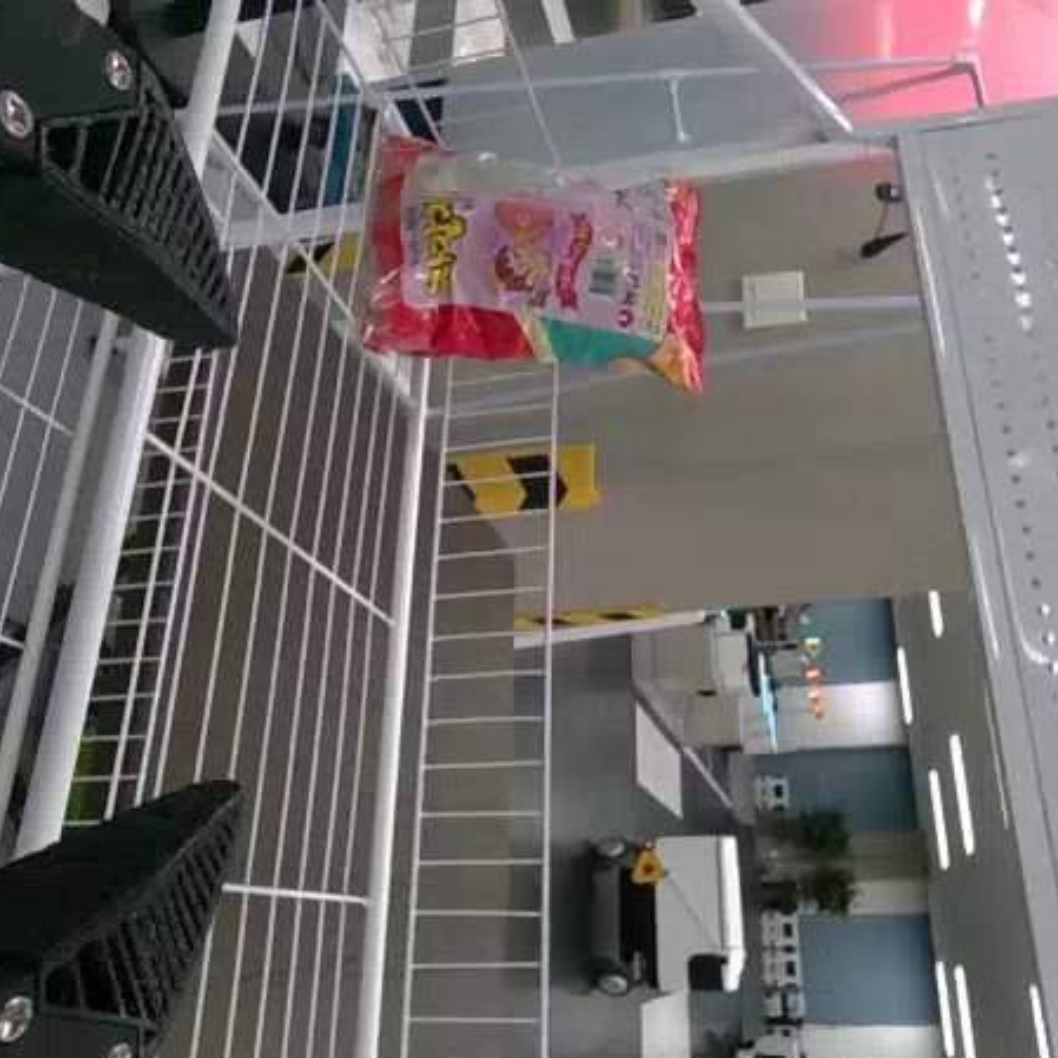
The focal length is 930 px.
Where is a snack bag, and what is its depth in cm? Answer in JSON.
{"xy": [507, 260], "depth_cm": 57.2}
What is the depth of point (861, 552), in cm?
208.3
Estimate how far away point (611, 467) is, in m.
1.775
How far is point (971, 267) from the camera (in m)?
0.589
